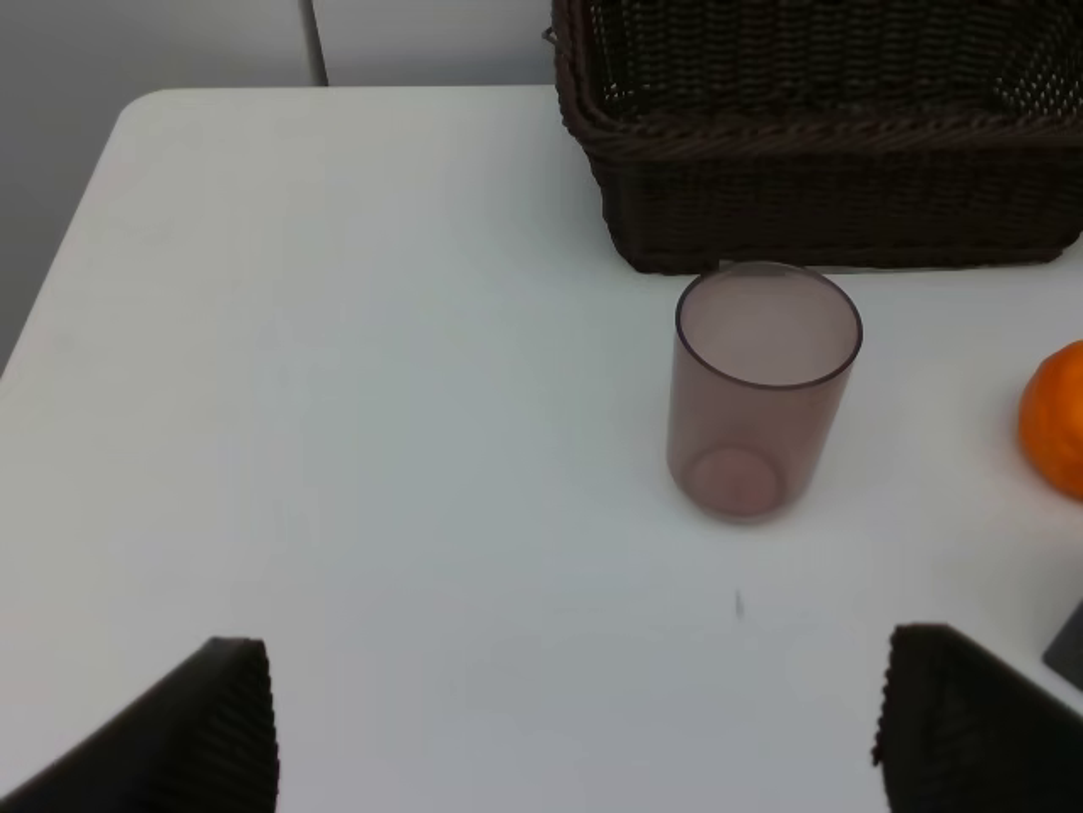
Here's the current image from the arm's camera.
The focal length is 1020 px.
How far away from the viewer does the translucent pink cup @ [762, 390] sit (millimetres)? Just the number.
363
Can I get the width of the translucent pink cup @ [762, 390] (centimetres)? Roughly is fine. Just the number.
6
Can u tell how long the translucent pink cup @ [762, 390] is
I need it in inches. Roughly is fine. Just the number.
4
